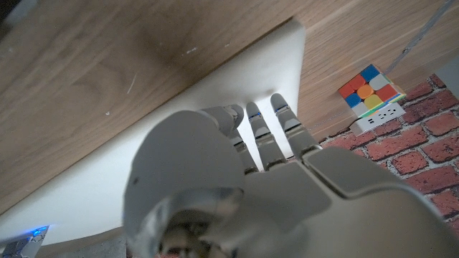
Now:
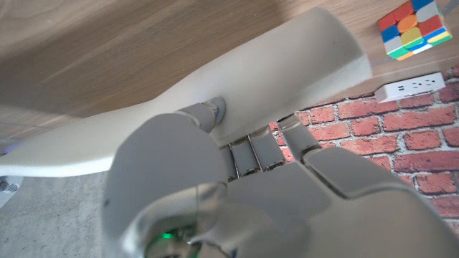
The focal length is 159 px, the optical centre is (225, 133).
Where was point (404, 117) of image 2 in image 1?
[384, 143]
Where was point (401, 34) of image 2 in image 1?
[363, 100]
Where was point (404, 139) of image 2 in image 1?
[394, 165]
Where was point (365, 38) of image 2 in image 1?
[331, 101]
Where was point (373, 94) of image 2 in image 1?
[349, 129]
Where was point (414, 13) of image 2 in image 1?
[367, 83]
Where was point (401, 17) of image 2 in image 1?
[357, 86]
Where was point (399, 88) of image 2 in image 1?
[369, 121]
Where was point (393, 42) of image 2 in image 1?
[359, 107]
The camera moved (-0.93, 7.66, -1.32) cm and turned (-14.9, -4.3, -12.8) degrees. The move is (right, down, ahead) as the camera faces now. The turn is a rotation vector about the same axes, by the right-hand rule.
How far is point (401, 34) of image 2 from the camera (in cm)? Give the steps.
Match in image 1: (363, 100)
Lens distortion: small, but non-square pixels can throw off triangulation
Depth ≈ 23.6 cm
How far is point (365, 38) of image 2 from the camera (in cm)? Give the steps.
Match in image 1: (331, 101)
Lens distortion: small, but non-square pixels can throw off triangulation
Depth ≈ 29.8 cm
